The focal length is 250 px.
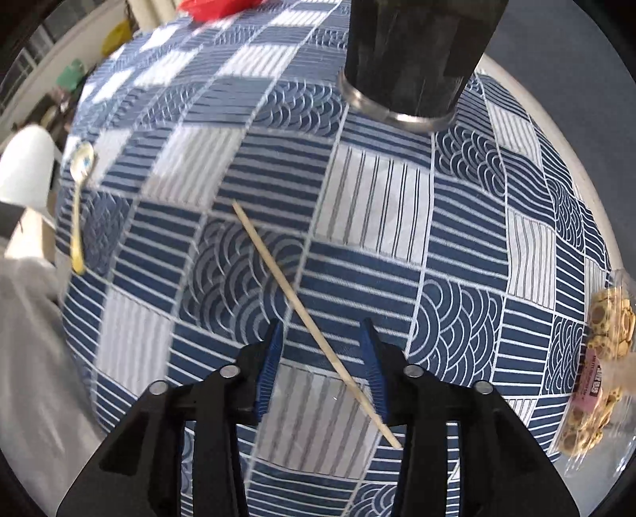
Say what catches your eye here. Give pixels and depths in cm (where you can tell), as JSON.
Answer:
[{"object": "wooden chopstick", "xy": [295, 297], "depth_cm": 14.1}, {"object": "blue patterned tablecloth", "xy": [381, 207], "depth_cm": 15.3}, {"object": "gold spoon", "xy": [79, 191]}, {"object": "cup", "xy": [417, 59]}]

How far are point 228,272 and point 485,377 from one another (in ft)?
0.617

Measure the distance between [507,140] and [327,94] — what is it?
7.32 inches

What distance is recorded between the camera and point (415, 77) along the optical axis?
0.121m

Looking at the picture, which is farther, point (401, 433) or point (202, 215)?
point (202, 215)

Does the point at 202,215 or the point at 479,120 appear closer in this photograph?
the point at 202,215

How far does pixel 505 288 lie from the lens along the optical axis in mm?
139

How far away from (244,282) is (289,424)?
0.092 meters

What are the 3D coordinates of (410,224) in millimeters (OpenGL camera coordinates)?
(60, 26, -149)

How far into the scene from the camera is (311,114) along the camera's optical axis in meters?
0.170

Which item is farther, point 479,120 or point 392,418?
point 479,120

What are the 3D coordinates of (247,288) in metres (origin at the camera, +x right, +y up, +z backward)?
(-0.042, -0.015, -0.142)

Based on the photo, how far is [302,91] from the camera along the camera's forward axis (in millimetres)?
177

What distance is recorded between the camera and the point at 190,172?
160 millimetres

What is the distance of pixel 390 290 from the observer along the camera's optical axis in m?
0.141

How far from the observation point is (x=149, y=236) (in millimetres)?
150

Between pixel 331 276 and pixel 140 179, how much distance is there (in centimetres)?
18.0

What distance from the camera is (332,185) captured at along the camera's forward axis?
0.510 feet
